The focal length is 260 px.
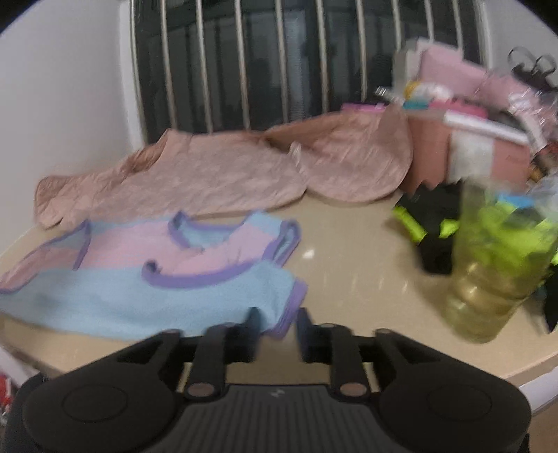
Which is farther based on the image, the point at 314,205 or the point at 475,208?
the point at 314,205

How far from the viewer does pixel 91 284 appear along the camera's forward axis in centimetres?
23.4

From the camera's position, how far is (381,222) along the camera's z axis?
31.7 cm

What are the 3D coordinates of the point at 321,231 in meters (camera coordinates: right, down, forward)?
(0.051, -0.025, 0.308)

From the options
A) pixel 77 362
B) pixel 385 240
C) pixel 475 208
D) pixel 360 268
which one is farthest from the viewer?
pixel 385 240

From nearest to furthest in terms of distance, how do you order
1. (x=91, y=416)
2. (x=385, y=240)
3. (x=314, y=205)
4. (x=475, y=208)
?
(x=91, y=416) < (x=475, y=208) < (x=385, y=240) < (x=314, y=205)

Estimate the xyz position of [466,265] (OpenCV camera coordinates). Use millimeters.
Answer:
(127, 9, 142)

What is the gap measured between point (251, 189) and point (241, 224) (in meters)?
0.149

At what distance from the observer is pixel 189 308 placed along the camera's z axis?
0.184m

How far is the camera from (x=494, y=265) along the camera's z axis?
118 millimetres

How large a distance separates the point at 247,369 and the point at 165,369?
0.089 meters

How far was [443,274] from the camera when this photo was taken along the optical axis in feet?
0.712

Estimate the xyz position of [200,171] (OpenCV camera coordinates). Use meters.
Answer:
(-0.181, -0.188, 0.562)

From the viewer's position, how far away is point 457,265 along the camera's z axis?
0.154 m

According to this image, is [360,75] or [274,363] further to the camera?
[360,75]

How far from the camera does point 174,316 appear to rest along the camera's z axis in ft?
0.589

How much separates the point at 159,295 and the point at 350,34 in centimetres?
91.9

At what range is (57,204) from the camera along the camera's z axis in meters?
0.512

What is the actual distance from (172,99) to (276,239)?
79.5 centimetres

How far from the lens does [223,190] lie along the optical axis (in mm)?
435

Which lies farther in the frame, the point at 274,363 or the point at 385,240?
the point at 385,240

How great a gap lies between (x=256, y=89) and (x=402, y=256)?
0.776 metres

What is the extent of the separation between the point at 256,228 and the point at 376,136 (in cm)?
35.4
